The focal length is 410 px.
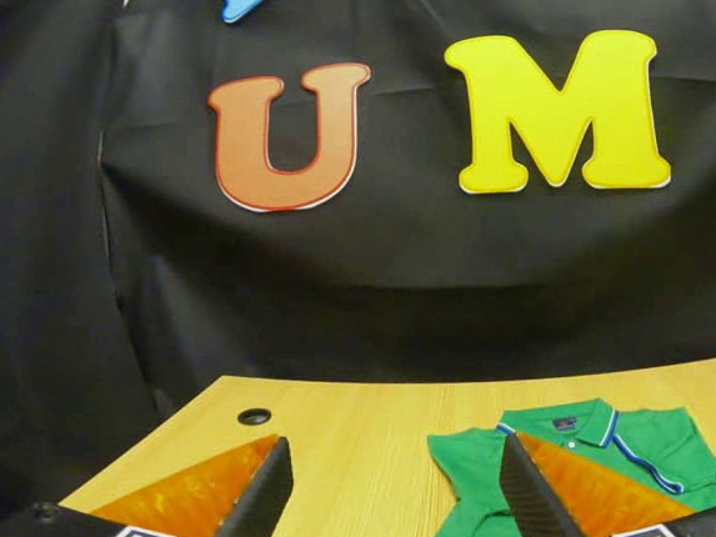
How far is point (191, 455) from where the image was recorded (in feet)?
1.581

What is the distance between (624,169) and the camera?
477 mm

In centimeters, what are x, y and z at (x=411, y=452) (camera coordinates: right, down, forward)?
(6.2, 26.7, 45.8)

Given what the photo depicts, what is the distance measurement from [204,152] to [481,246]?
1.764 feet

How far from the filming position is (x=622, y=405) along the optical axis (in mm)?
460

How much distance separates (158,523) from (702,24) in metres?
0.846

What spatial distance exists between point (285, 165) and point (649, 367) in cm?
75.7

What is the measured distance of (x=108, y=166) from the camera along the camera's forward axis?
747 millimetres

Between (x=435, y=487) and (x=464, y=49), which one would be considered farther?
(x=464, y=49)

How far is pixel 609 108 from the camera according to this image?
0.456m

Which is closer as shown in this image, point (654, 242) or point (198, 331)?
point (654, 242)

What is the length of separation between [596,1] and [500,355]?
687 mm

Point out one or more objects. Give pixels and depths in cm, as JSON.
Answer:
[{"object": "wooden table", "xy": [353, 441], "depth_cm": 50.0}]

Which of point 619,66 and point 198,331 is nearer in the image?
point 619,66

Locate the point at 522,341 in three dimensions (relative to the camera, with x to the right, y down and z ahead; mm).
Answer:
(263, 135, 594)

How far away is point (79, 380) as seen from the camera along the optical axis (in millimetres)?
645

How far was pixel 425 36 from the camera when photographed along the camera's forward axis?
539mm

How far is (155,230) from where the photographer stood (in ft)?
2.410
